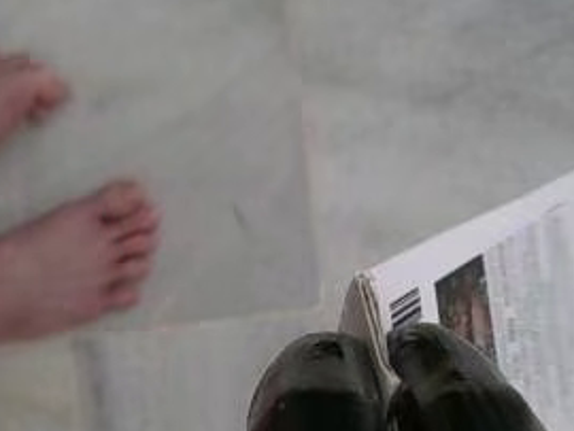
camera to point (349,204) longer than camera to the white printed paper located at (524,287)?
Answer: yes
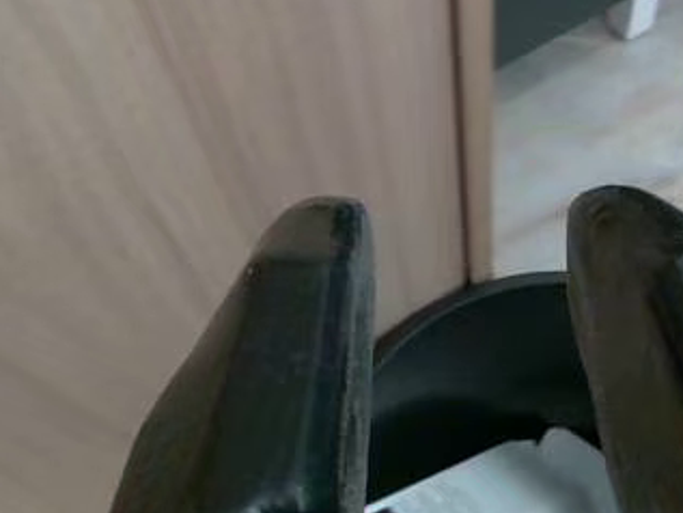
camera to point (675,231) longer than camera to point (365,100)?
Answer: no
